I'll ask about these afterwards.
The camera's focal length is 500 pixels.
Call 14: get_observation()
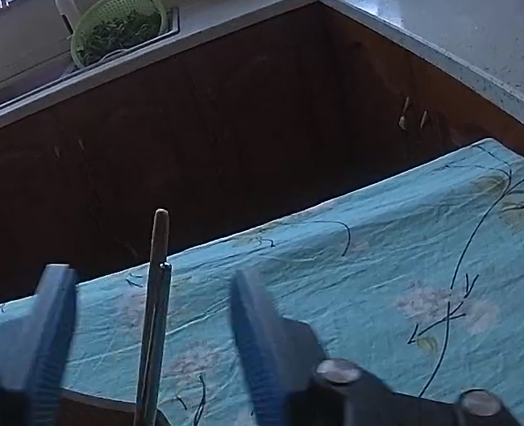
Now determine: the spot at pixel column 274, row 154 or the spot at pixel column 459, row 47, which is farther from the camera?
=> The spot at pixel column 274, row 154
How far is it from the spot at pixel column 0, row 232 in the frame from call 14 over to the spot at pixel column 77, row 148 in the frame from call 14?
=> Approx. 0.364 meters
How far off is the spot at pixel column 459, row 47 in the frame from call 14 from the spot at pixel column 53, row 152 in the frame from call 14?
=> Approx. 1.001 meters
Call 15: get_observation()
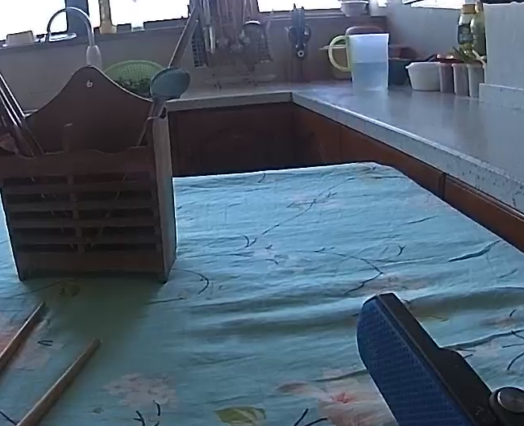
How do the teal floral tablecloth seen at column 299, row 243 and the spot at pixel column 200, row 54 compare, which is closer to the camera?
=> The teal floral tablecloth seen at column 299, row 243
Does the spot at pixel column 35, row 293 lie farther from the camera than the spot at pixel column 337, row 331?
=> Yes
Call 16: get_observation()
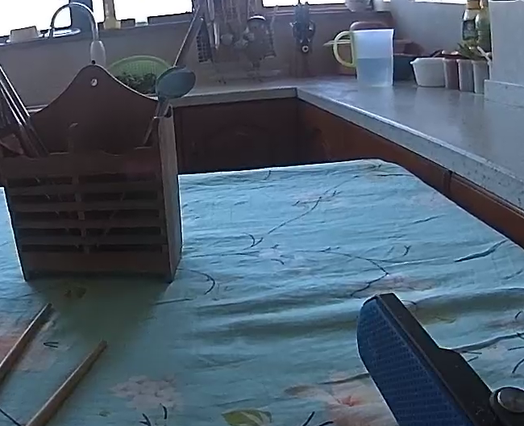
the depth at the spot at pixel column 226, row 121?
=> Approx. 1.482 meters
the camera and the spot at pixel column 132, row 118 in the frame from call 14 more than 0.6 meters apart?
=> Yes
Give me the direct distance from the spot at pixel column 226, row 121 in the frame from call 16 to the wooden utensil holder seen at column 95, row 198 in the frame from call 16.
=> Approx. 1.122 meters
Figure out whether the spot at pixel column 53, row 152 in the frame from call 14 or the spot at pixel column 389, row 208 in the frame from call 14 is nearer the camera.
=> The spot at pixel column 389, row 208 in the frame from call 14
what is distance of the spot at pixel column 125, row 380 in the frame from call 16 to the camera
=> Approx. 0.282 meters
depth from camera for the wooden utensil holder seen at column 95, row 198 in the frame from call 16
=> Approx. 0.392 meters
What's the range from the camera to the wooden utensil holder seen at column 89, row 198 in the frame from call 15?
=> Approx. 0.392 meters
